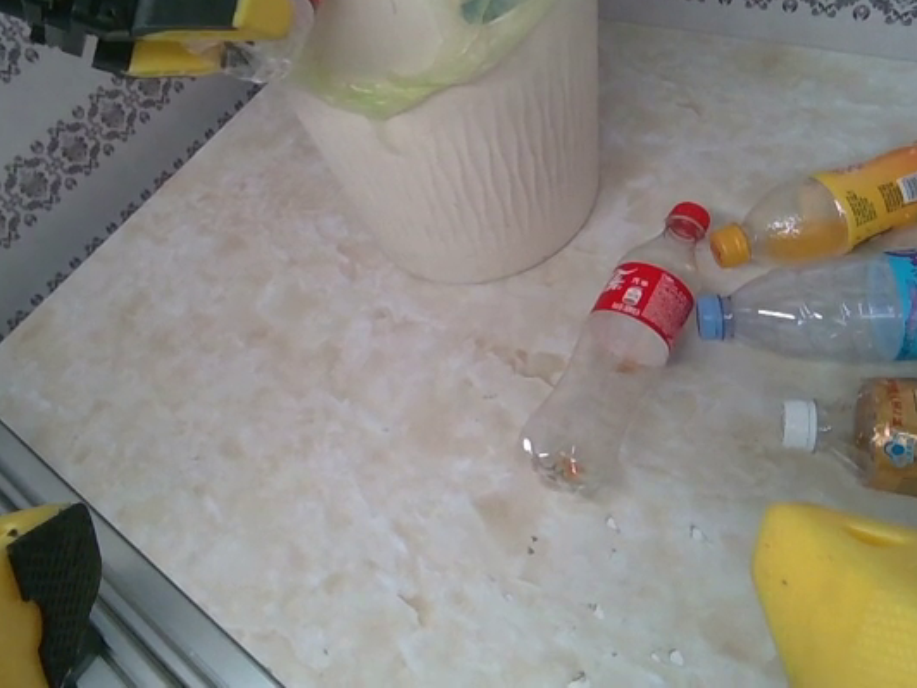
Is the horizontal gap from the blue-labelled bottle at pixel column 897, row 304 to the right edge bigger than half the image width?
no
Answer false or true: in the wrist camera view, the gripper is to the right of the blue-labelled bottle at pixel column 897, row 304.
false
